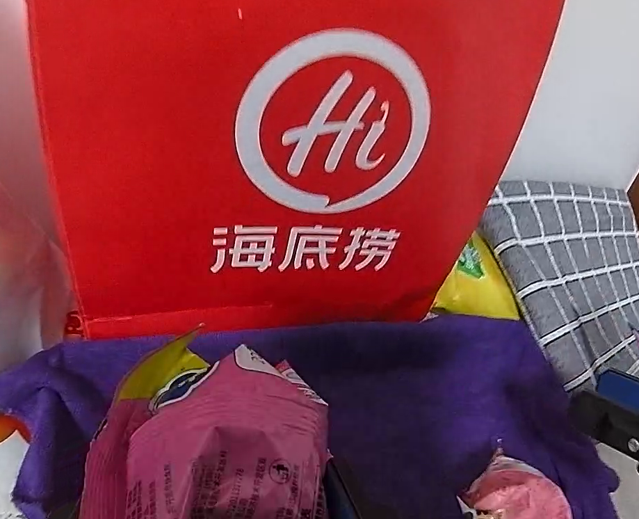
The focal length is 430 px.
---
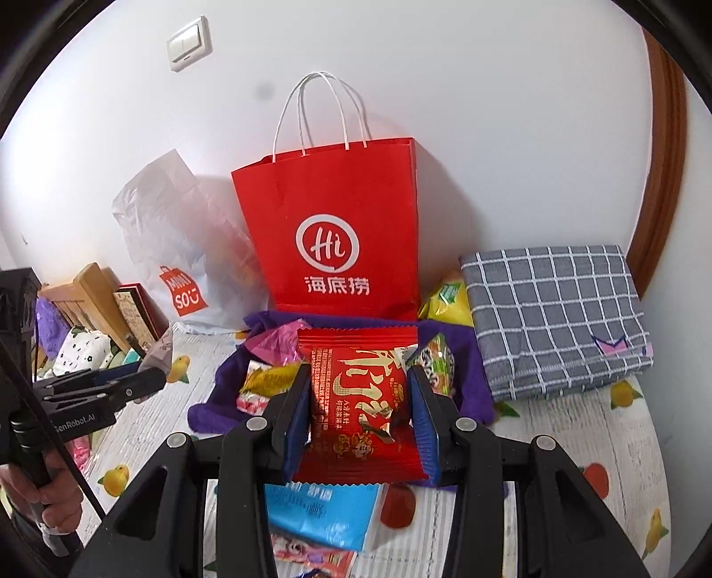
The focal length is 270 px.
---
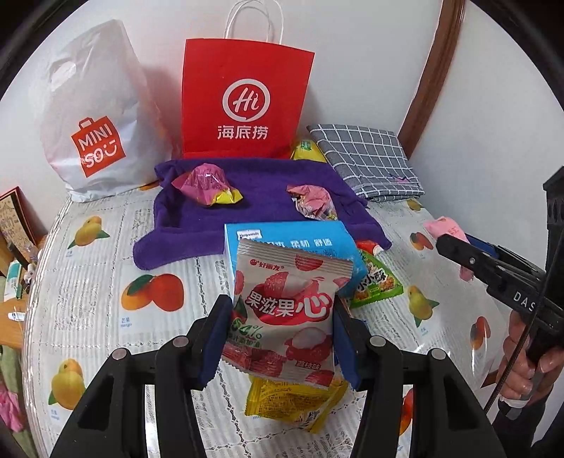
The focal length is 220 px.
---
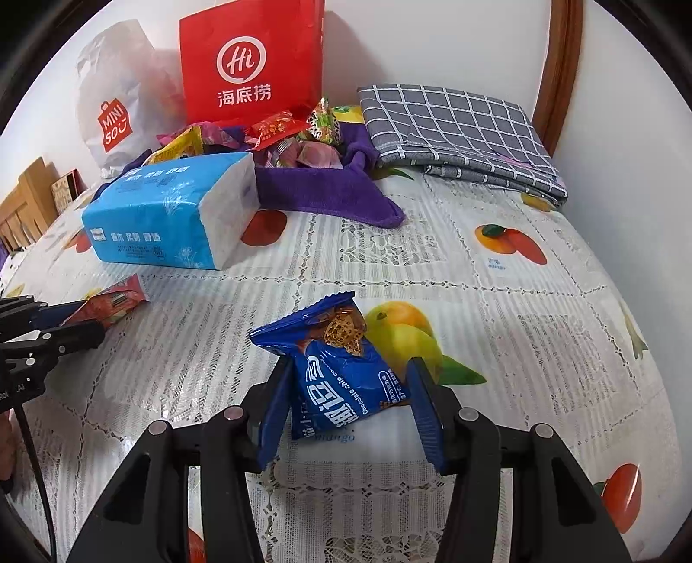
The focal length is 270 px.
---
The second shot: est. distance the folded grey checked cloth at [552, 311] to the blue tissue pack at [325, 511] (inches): 15.4
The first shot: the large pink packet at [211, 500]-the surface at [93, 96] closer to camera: large pink packet at [211, 500]
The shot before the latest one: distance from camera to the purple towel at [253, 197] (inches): 14.6
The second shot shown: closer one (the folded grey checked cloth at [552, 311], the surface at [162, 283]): folded grey checked cloth at [552, 311]
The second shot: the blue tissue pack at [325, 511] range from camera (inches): 7.1
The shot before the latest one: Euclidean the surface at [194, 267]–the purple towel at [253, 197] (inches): 6.7
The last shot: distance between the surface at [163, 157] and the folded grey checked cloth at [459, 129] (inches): 16.6
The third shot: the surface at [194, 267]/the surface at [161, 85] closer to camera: surface at [194, 267]
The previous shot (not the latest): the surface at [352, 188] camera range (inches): 16.5
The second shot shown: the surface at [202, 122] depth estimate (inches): 13.4
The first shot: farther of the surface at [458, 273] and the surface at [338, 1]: surface at [458, 273]
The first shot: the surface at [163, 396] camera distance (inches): 3.8
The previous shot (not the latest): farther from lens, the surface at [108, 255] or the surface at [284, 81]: surface at [284, 81]
